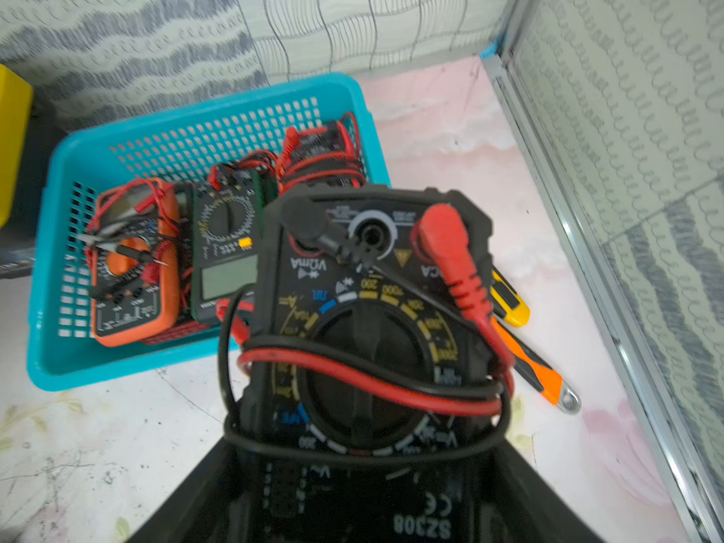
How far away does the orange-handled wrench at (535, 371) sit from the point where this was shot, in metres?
It's 0.334 m away.

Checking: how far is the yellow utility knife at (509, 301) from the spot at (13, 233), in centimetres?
Roughly 51.7 cm in a straight line.

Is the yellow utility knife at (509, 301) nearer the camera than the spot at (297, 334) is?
No

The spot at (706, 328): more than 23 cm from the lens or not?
Yes

